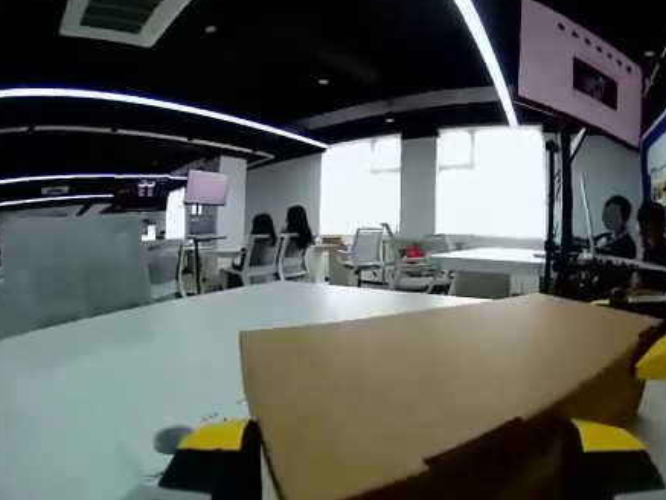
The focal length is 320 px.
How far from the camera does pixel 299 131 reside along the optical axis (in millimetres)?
5099

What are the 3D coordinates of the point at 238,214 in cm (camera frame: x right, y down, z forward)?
(-187.2, -71.7, 611.1)

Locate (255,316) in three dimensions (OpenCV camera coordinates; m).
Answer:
(-0.155, 0.124, 0.606)

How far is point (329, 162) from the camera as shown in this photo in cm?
580.1

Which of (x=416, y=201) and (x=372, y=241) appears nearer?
(x=372, y=241)

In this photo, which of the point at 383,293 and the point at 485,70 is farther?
the point at 485,70

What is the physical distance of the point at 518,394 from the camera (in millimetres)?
101

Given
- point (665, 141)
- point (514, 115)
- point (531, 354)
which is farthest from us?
point (514, 115)

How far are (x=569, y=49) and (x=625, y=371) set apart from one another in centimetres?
95.5

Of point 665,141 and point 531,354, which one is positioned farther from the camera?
point 665,141

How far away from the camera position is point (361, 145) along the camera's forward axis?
5473 mm

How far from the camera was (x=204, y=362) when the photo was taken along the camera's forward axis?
375 mm

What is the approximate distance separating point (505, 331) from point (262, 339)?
0.15 m

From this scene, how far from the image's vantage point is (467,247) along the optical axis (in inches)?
179.56

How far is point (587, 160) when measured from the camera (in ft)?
11.23

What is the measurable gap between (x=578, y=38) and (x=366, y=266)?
3.47 meters

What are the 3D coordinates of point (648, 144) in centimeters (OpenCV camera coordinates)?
(402.1, -164.8, 255.0)

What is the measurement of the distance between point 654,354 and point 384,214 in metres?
5.25

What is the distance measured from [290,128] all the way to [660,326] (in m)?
5.36

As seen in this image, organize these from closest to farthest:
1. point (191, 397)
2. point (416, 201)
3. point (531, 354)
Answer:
point (531, 354), point (191, 397), point (416, 201)

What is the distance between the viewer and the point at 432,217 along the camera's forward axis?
491.2 cm

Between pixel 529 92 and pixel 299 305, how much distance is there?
775 millimetres

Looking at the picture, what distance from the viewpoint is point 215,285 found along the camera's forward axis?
3283 millimetres
